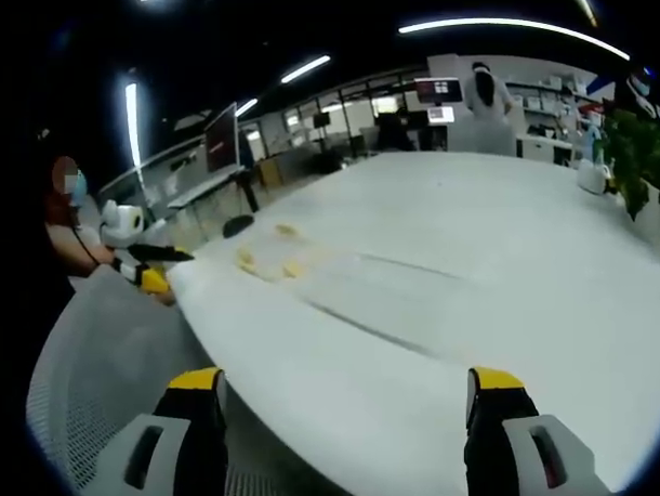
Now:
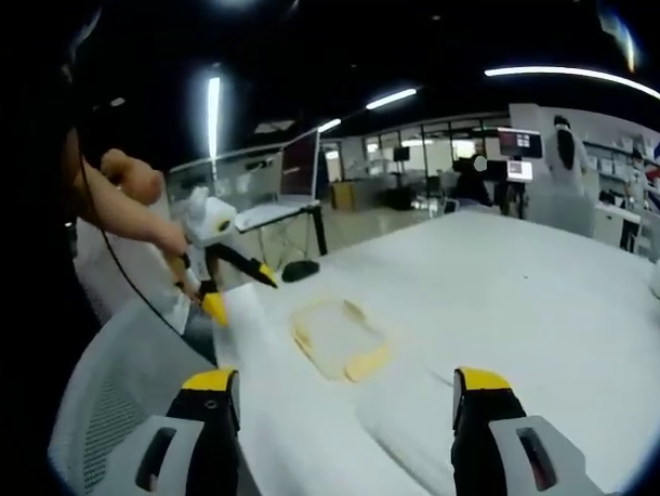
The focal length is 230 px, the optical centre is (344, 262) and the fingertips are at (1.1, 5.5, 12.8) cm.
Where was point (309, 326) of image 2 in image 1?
[251, 251]
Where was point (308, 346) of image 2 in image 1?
[252, 264]
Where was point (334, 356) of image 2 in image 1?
[275, 265]
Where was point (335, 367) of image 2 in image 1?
[277, 271]
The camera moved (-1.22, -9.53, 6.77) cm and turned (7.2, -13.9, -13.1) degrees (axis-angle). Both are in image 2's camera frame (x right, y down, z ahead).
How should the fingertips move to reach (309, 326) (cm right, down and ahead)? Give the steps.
Same point in image 1: (251, 251)
Lens distortion: small
With the camera's turn undone = (251, 251) rotated by (-7.2, 13.9, 13.1) degrees = (312, 266)
Parallax in y = 266 − 326 = -60 px
Pixels from centre = 266 − 262 = 4 px
Depth = (focal length × move down − pixels from centre × move ahead) / parallax = (230 × (-9.53) − 4 × 6.77) / (-60) = (-2191.9 − 27.08) / (-60) = -2218.98 / (-60) = 37.0 cm
Right of the camera ≈ -5.8 cm
Down from the camera ≈ 10.6 cm
From the fingertips = (right, down, depth) − fingertips = (-5.8, 10.6, 37.0) − (1.1, 5.5, 12.8) = (-6.9, 5.1, 24.2) cm
Between the fingers? no
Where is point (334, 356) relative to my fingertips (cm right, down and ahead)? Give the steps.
Same point in image 1: (275, 265)
Lens distortion: too large to triangulate
Depth ≈ 30.3 cm
Right of the camera ≈ -1.3 cm
Down from the camera ≈ 13.2 cm
From the fingertips = (right, down, depth) − fingertips = (-1.3, 13.2, 30.3) − (1.1, 5.5, 12.8) = (-2.4, 7.7, 17.5) cm
Between the fingers? no
